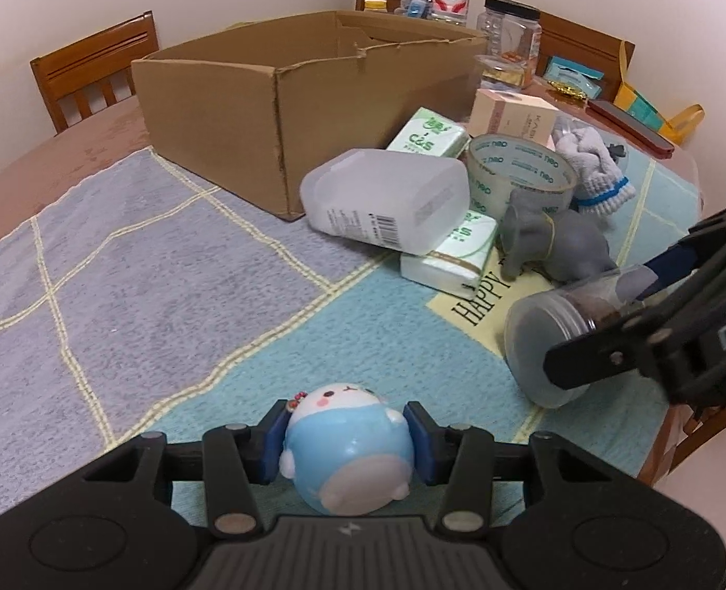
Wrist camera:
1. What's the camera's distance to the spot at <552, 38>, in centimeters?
About 91.5cm.
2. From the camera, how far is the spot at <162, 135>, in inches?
About 12.0in.
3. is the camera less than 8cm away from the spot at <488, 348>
No.
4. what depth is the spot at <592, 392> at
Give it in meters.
About 0.176m.
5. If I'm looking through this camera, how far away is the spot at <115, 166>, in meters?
About 0.326m.
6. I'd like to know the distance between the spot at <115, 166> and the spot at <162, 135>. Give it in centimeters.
About 7.3cm.
